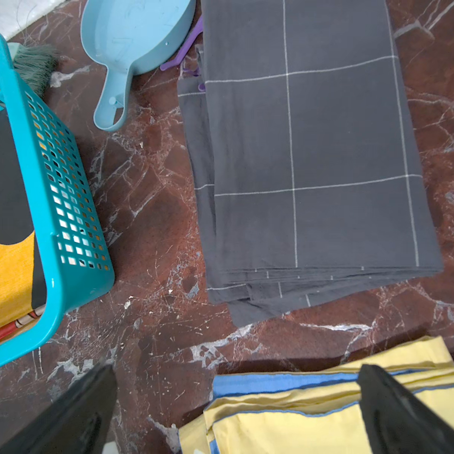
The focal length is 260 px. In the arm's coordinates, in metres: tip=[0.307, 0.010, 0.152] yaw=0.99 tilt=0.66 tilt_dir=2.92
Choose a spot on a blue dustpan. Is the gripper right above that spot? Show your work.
Blue dustpan: pixel (131, 32)
Going straight down, the gripper lands at: (279, 311)
Error right in the image ≈ -0.175 m
Error up in the image ≈ 0.301 m
Image right, in the arm's axes = (cos(yaw), sin(yaw)) = (cos(0.99), sin(0.99)) = (0.549, 0.836)
Image up, in the arm's axes = (-sin(yaw), cos(yaw)) = (-0.836, 0.549)
Move = error right * image right + error up * image up = -0.175 * (0.549, 0.836) + 0.301 * (-0.836, 0.549) = (-0.348, 0.019) m
Target = tip + move = (0.307, 0.010) + (-0.348, 0.019) = (-0.041, 0.029) m
Length of the move = sqrt((-0.348)^2 + 0.019^2) = 0.349 m
Lined up (within 0.02 m)? 0.349 >= 0.02, so no
